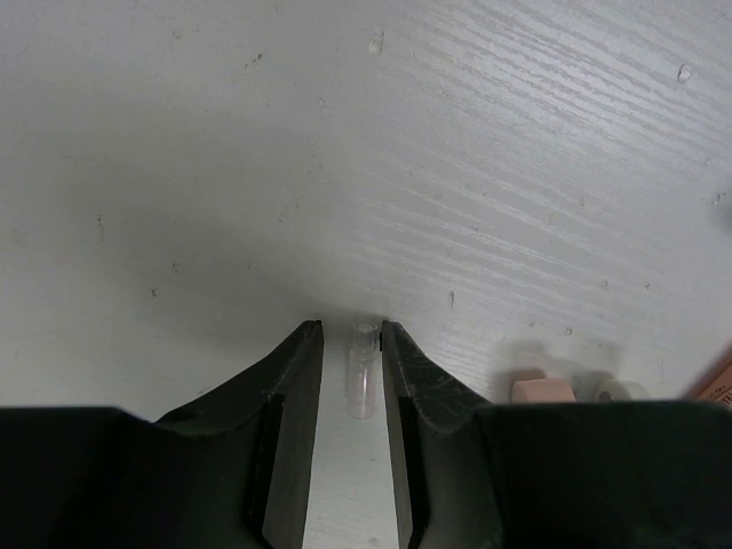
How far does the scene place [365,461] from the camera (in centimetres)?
16.7

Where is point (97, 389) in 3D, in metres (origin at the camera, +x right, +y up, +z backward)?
(-0.095, -0.038, -0.154)

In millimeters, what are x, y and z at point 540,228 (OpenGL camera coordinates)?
(54, 17, -141)

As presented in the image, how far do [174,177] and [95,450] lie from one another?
11.4 cm

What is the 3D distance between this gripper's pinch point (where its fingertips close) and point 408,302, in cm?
2.1

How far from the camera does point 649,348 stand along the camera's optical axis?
0.15 meters

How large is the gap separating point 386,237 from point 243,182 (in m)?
0.05

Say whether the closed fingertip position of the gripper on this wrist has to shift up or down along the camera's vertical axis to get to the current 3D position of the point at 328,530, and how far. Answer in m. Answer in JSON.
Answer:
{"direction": "down", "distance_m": 0.083}

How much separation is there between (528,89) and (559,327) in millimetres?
77

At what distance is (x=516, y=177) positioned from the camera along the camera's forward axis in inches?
5.33

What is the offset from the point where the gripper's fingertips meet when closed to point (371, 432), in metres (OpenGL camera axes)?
(0.007, -0.039, -0.014)

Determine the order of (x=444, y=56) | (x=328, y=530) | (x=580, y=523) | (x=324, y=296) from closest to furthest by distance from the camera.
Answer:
(x=580, y=523), (x=444, y=56), (x=324, y=296), (x=328, y=530)

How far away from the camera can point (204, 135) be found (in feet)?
0.42

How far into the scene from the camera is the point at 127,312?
0.15m

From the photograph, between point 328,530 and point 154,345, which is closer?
point 154,345

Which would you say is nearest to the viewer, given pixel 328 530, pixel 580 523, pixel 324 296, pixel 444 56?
pixel 580 523

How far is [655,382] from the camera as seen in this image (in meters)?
0.16

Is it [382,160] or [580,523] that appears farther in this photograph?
[382,160]

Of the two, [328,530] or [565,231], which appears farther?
[328,530]

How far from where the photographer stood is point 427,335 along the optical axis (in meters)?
0.15

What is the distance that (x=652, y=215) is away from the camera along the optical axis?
140 mm

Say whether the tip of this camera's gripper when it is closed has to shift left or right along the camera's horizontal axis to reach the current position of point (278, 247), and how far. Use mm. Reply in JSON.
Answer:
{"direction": "left", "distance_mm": 23}

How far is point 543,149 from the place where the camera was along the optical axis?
0.13 meters

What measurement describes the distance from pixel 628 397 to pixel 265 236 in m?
0.12

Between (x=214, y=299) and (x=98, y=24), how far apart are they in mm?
82

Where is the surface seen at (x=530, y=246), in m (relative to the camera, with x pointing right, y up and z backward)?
(0.051, 0.011, -0.142)

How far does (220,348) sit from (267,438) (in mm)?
84
